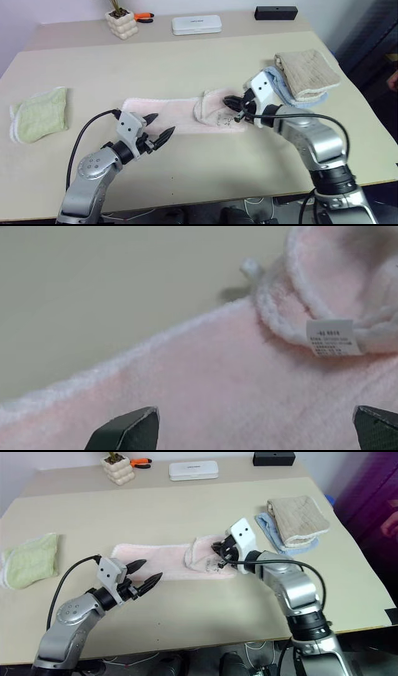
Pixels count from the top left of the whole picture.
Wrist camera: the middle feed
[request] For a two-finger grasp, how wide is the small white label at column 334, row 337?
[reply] 0.022 m
